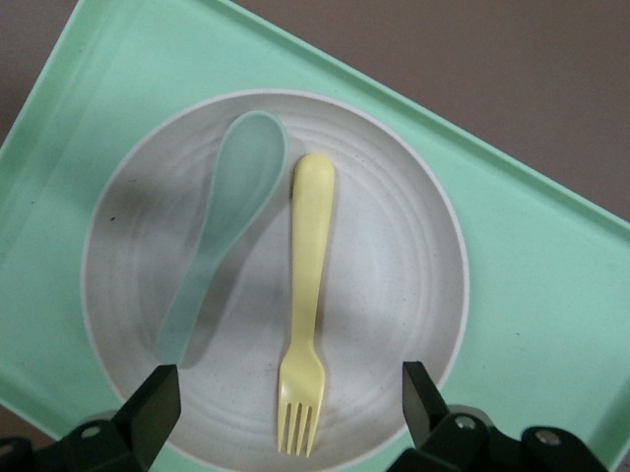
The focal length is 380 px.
Could you check if the green tray seen at <552, 295> is closer to the camera than 12 cm? (yes/no)
=> No
Report the depth value at the point at <608, 214>. [centimeters]
=> 19.7 cm from the camera.
Estimate the distance from the camera to the plate seen at <395, 255>. [centimeters]
=> Depth: 21.0 cm.
What distance separates the point at <420, 323> from the camera, in centimeters?
=> I'd estimate 20.8 cm.
Distance of the point at <402, 429> from the lens, in centimeters?
=> The camera is 20.6 cm from the point at <402, 429>.
What's the distance to the grey-green spoon seen at <226, 216> from the camera position, in centimeters?
=> Looks like 20.2 cm.
How far off is the fork seen at <307, 295> from whoever took this picture, in centimeters?
=> The camera is 20.8 cm from the fork seen at <307, 295>.
